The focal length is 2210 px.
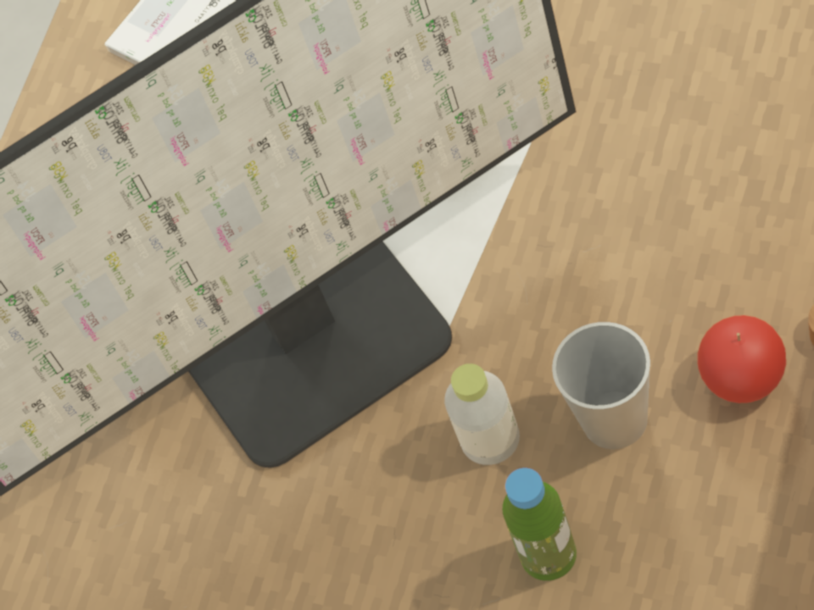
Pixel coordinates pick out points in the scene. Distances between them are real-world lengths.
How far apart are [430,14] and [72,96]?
0.59m

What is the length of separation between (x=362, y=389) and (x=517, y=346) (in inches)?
5.76

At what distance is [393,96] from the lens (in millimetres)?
1835

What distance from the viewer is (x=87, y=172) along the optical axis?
1.69 m

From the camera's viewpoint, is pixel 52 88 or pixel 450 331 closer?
pixel 450 331

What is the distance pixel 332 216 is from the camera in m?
1.91

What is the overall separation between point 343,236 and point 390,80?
17.9cm

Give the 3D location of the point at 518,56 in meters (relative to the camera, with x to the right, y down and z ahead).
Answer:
(0.096, -0.213, 1.894)

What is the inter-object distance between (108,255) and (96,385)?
16.1 centimetres

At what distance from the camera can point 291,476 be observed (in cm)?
198.9

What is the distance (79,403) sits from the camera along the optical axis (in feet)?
6.21

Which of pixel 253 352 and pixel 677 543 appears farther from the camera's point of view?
pixel 253 352

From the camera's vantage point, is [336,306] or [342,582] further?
[336,306]

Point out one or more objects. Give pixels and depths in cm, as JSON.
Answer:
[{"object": "bottle", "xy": [482, 415], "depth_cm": 188.5}]

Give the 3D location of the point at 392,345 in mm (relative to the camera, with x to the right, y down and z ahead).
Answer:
(-14, 37, 2024)

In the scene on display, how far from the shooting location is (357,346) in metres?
2.03

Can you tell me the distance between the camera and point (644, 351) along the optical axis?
6.114 ft

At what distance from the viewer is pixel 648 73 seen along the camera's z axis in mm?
2128
